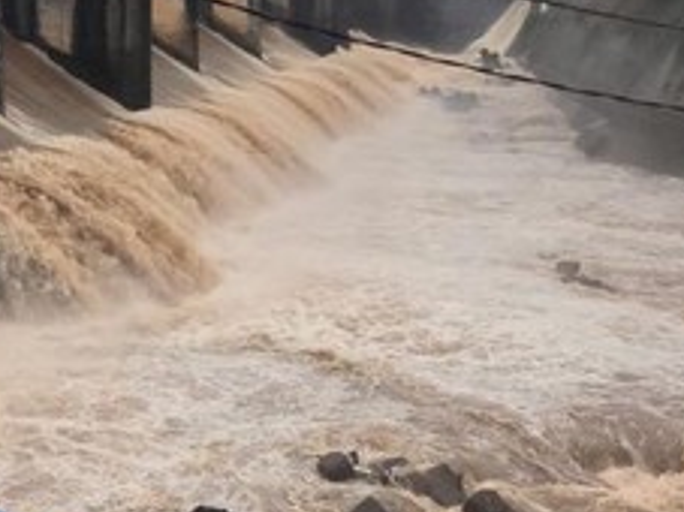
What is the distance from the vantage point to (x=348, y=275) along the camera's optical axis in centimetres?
2070

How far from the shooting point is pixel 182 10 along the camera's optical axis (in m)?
33.8

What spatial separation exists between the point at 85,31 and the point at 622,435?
15424 mm

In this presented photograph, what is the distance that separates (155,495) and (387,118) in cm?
2813

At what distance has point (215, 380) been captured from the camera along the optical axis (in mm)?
15188

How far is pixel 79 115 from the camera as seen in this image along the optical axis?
24.1 metres

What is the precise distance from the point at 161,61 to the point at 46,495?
21311 millimetres

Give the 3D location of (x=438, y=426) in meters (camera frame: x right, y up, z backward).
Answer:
(0.87, -1.60, -14.16)

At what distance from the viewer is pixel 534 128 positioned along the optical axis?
40.5 metres

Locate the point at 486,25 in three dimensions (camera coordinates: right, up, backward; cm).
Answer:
(622, 1018, -6622)

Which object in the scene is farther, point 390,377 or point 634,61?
point 634,61

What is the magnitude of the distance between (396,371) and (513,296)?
4319mm

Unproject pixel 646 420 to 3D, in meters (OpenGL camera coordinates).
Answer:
(2.86, -1.57, -14.77)

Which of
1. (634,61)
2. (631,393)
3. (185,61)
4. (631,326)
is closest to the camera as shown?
(631,393)

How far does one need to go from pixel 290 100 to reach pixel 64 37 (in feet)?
24.7

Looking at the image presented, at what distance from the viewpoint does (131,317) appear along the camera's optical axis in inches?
682

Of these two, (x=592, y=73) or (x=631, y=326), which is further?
(x=592, y=73)

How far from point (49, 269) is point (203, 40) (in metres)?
20.8

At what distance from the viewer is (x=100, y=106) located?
2525 cm

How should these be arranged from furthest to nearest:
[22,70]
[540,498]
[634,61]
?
[634,61] > [22,70] > [540,498]

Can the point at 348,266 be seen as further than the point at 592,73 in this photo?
No

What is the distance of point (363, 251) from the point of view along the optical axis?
22.8 m

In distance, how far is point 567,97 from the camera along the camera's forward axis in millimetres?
44407
